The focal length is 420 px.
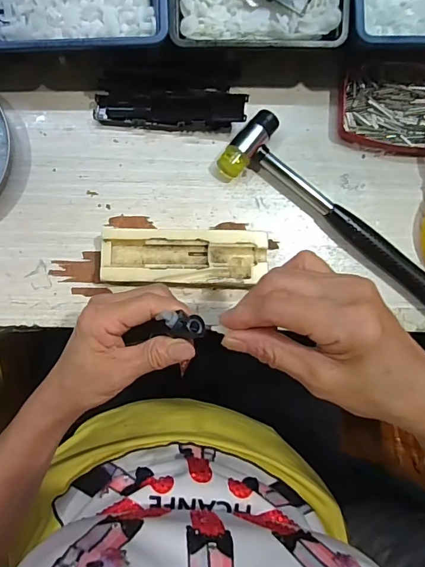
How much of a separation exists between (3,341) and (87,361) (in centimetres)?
52.5

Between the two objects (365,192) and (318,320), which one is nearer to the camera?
(318,320)

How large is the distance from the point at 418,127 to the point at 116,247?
0.950 feet

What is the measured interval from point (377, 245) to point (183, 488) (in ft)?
0.808

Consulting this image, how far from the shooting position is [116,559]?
0.741 feet

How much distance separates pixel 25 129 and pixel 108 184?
0.089 m

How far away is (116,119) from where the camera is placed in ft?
1.162

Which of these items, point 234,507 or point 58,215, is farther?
point 58,215

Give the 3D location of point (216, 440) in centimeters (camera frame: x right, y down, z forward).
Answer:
(-0.2, 13.6, 38.9)

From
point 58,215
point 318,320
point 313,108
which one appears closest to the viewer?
point 318,320

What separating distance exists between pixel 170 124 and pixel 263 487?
304 millimetres

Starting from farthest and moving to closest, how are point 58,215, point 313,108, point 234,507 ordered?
point 313,108 → point 58,215 → point 234,507

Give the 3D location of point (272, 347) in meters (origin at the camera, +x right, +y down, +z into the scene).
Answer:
(0.029, 0.033, 0.237)

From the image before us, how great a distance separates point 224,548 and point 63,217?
0.265 meters

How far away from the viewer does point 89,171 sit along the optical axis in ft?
1.162

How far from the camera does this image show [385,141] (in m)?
0.399

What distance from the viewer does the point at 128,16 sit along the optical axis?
315mm

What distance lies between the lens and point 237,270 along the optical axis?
36.0cm

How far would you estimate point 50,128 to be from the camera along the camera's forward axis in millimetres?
350

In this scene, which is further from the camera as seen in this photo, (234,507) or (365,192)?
(365,192)

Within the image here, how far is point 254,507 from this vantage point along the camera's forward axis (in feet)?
1.030

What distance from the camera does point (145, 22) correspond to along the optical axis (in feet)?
1.029

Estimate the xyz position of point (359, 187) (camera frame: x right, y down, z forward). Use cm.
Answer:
(12.6, -8.8, 40.0)
